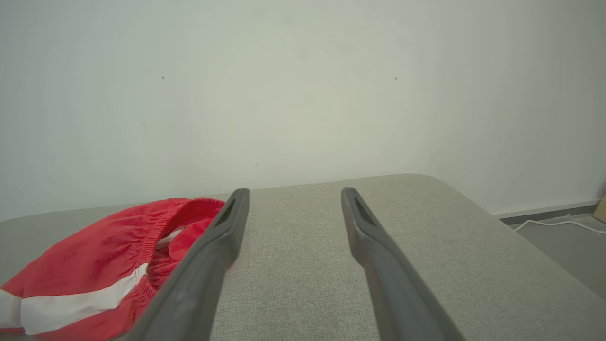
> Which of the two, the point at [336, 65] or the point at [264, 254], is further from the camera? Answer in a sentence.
The point at [336, 65] is the more distant one.
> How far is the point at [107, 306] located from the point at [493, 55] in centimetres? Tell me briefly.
88.9 centimetres
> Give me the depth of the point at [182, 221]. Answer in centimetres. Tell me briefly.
Looks like 32.8 centimetres.
